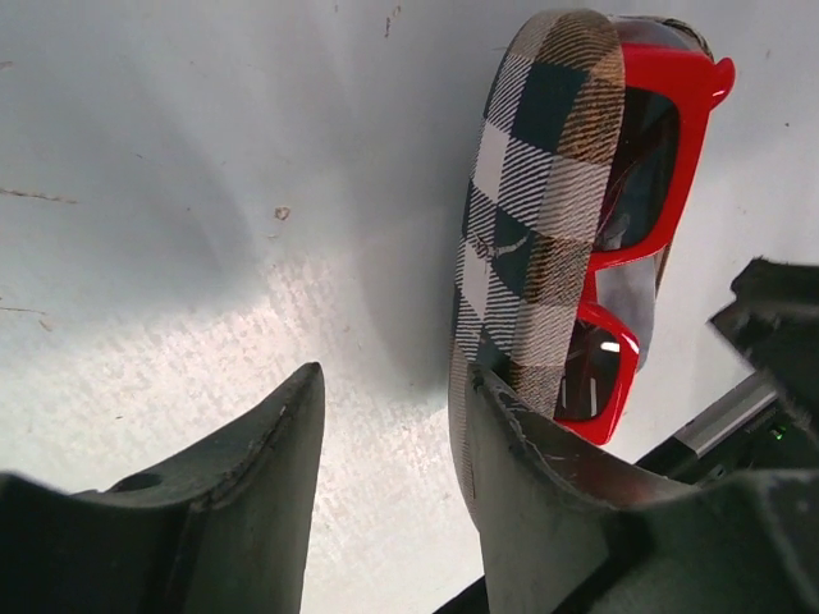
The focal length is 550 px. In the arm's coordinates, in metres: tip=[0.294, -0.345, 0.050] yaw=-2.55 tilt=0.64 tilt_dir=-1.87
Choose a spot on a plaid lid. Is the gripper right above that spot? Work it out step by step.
Plaid lid: pixel (539, 218)
Spot straight below the gripper: (335, 316)
Offset right in the picture ≈ 0.024 m
Offset up in the picture ≈ 0.047 m
Picture right, in the arm's axes = (cos(yaw), sin(yaw)) = (cos(-2.55), sin(-2.55)) = (-0.830, -0.558)
Picture up, in the arm's axes = (-sin(yaw), cos(yaw)) = (0.558, -0.830)
Move = offset right · picture right + offset up · picture up = 0.024 · (-0.830, -0.558) + 0.047 · (0.558, -0.830) = (0.006, -0.052) m
Goal = tip + move = (0.294, -0.345) + (0.006, -0.052) = (0.300, -0.397) m
Length of the move = √(0.006² + (-0.052)²) = 0.052 m
Lined up (within 0.02 m)? 0.052 ≥ 0.02, so no
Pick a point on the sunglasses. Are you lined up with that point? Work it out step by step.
Sunglasses: pixel (663, 141)
Spot straight below the gripper: (335, 316)
Offset right in the picture ≈ 0.082 m
Offset up in the picture ≈ 0.054 m
Picture right, in the arm's axes = (cos(yaw), sin(yaw)) = (cos(-2.55), sin(-2.55)) = (-0.830, -0.558)
Picture up, in the arm's axes = (-sin(yaw), cos(yaw)) = (0.558, -0.830)
Move = offset right · picture right + offset up · picture up = 0.082 · (-0.830, -0.558) + 0.054 · (0.558, -0.830) = (-0.038, -0.091) m
Goal = tip + move = (0.294, -0.345) + (-0.038, -0.091) = (0.256, -0.436) m
Length of the move = √((-0.038)² + (-0.091)²) = 0.099 m
Lined up (within 0.02 m)? 0.099 ≥ 0.02, so no
